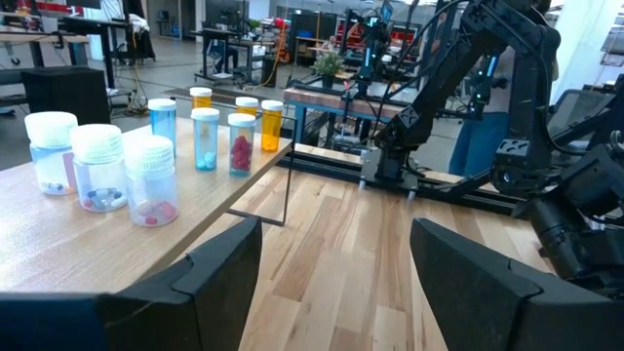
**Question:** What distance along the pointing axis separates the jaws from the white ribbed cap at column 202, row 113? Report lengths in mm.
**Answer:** 219 millimeters

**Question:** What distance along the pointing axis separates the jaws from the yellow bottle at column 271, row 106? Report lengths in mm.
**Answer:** 298 millimeters

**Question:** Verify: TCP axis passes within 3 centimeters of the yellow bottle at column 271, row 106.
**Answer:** nope

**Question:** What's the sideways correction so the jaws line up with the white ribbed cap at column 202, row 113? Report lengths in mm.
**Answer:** left: 122 millimeters

